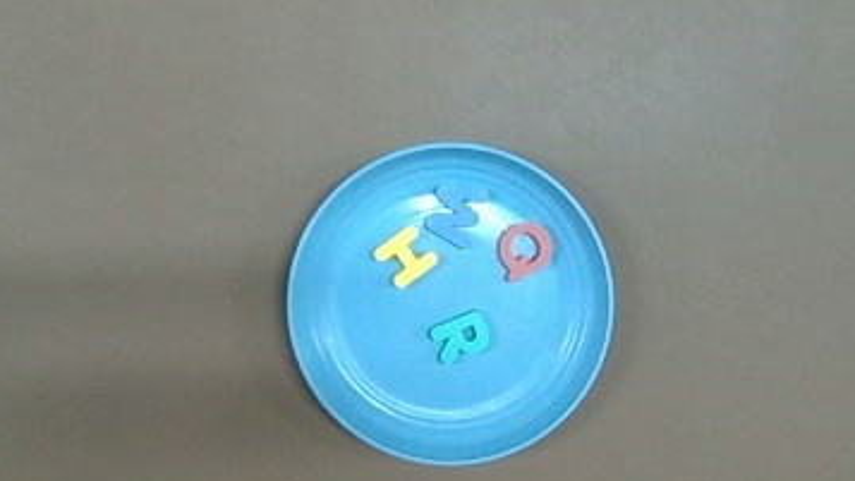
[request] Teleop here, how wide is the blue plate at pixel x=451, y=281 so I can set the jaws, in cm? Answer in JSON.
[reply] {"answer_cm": 19.7}
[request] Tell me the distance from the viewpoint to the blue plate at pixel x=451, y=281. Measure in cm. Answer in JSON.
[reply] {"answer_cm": 58.1}
